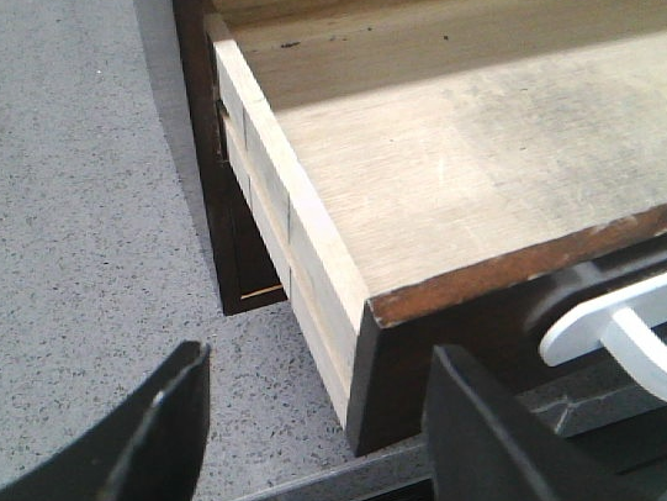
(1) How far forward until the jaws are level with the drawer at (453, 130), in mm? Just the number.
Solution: 202
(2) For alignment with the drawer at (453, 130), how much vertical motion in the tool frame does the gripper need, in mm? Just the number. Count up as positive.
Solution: +4
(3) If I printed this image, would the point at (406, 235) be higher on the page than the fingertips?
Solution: yes
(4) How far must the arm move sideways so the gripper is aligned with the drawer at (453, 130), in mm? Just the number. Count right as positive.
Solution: +69
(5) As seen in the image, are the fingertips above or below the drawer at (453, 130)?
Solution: below
